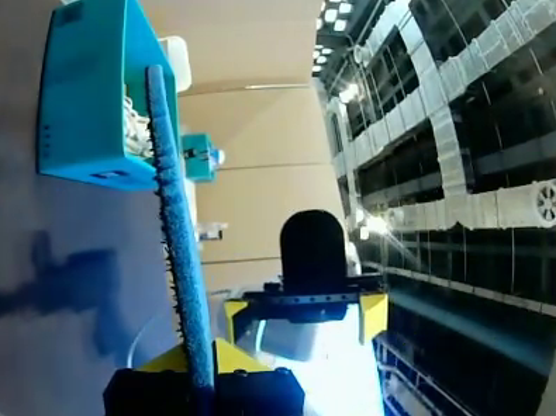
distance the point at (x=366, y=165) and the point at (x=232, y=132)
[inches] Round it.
Approx. 213 inches
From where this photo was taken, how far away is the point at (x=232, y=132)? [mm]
Approx. 2552 millimeters
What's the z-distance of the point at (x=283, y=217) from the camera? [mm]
Approx. 2369 millimeters
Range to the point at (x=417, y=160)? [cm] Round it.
Approx. 569 centimeters
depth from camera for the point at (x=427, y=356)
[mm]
Approx. 5175 millimeters
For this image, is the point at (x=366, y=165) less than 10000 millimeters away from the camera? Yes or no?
Yes
